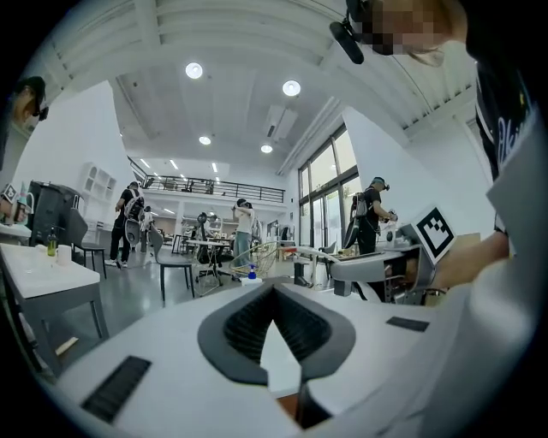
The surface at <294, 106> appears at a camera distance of 3.73 metres.
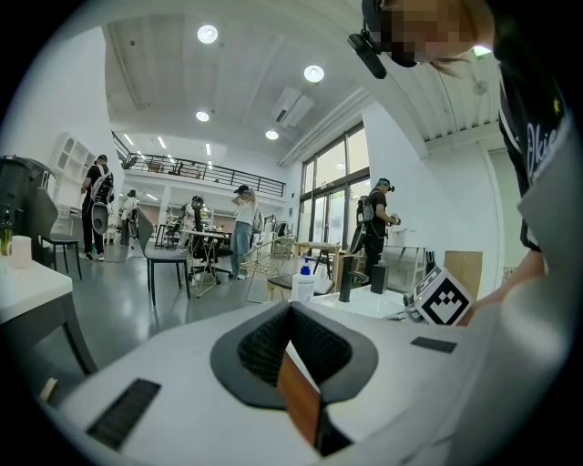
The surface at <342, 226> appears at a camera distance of 3.70 metres.
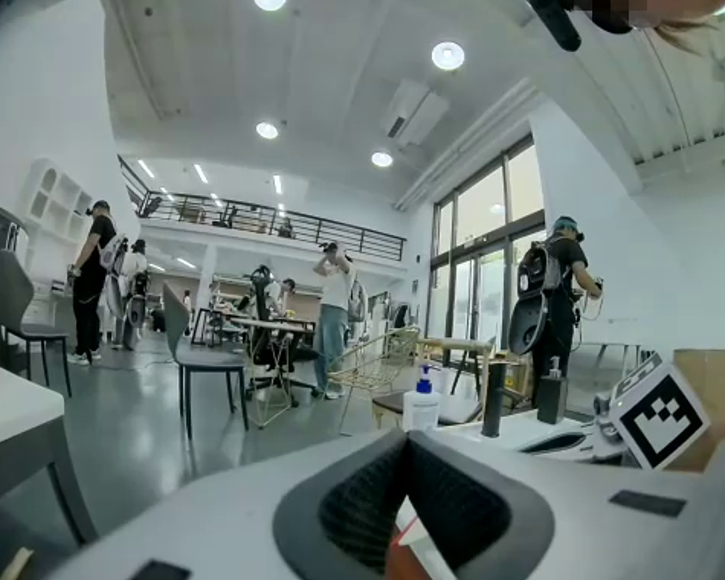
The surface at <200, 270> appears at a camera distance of 5.10 metres.
